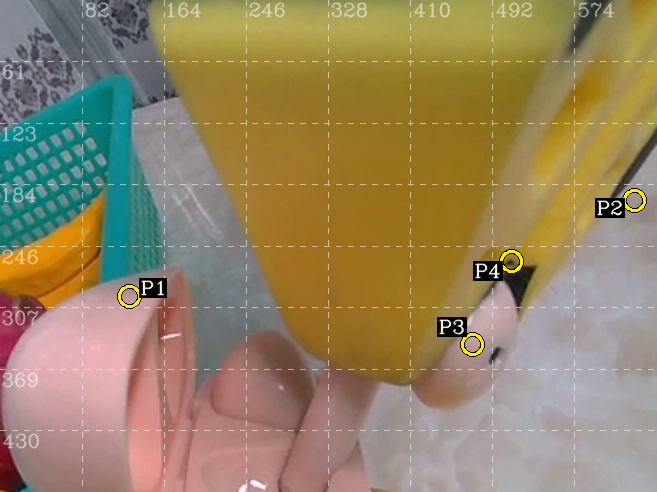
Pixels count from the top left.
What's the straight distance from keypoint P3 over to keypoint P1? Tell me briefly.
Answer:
Just about 37 millimetres.
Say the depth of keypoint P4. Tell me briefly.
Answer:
The depth is 73 millimetres.
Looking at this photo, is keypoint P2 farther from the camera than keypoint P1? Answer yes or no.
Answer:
Yes
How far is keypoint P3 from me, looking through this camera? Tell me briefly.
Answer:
69 millimetres, roughly.
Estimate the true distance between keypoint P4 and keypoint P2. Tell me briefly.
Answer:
Approximately 300 millimetres.
